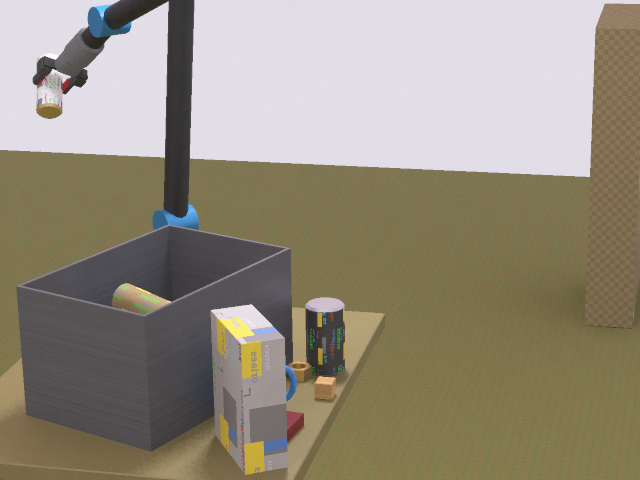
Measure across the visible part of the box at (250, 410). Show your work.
Actual size ≈ 25.5 cm
Edge pixels: (246, 305), (253, 473)
Apparent size = √((253 − 246)² + (473 − 305)²) = 168 px
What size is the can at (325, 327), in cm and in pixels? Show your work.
Actual size ≈ 13.3 cm
Edge pixels: (325, 297), (325, 376)
Apparent size = 376 − 297 = 79 px
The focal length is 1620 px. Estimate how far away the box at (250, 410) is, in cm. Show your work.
Depth = focal length × actual size / apparent size = 1620 × 25.5 / 168 = 245.9 cm
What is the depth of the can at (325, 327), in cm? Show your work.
Depth = focal length × actual size / apparent size = 1620 × 13.3 / 79 = 272.7 cm
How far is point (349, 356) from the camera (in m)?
2.820
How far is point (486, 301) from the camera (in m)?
5.543
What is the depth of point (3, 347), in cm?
520.1
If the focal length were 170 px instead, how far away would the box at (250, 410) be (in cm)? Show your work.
Depth = focal length × actual size / apparent size = 170 × 25.5 / 168 = 25.8 cm
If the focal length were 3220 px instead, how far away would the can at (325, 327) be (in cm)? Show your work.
Depth = focal length × actual size / apparent size = 3220 × 13.3 / 79 = 542.1 cm
